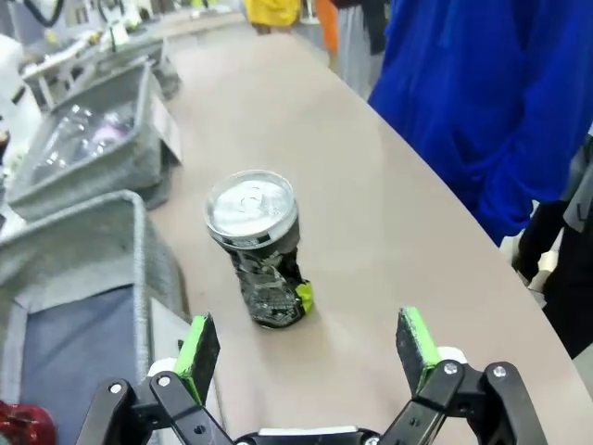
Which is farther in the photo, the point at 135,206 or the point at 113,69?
the point at 113,69

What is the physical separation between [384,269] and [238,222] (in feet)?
0.560

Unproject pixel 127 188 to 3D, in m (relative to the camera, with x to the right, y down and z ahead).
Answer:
(-0.201, -0.048, 0.362)

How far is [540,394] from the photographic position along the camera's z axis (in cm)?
20.1

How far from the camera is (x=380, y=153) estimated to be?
1.444 ft

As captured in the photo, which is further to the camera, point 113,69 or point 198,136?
point 113,69

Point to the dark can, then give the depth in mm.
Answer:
(257,243), 183 mm

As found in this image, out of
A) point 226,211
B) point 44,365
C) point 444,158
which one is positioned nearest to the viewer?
point 226,211

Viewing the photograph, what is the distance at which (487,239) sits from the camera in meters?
0.321

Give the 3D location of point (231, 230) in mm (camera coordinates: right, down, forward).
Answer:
(-37, 1, 186)

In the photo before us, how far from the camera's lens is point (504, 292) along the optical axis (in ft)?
0.902

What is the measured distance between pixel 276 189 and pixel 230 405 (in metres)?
0.164

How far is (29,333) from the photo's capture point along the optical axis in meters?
0.264

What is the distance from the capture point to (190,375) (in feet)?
0.353

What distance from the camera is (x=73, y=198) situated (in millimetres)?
340

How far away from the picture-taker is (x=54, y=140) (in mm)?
418

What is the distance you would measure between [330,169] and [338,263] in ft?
0.498

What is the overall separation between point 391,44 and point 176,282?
517 millimetres

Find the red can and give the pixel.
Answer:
[18, 422]
